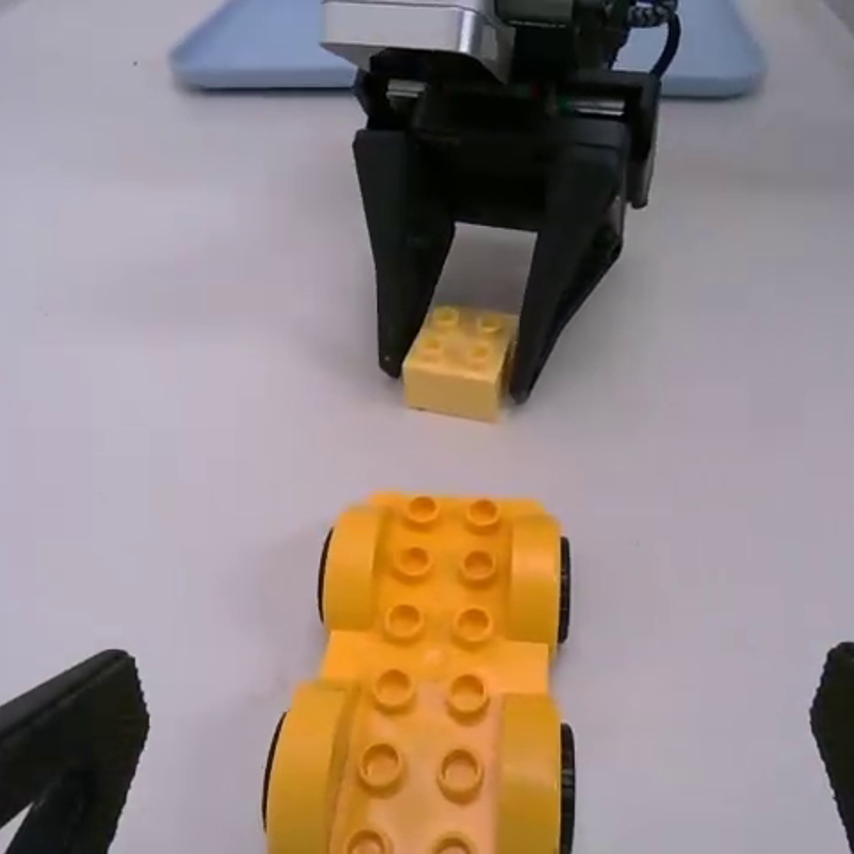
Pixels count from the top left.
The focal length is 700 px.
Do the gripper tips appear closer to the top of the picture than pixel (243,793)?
yes
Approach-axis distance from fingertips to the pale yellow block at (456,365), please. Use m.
0.147
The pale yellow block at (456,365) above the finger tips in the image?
yes
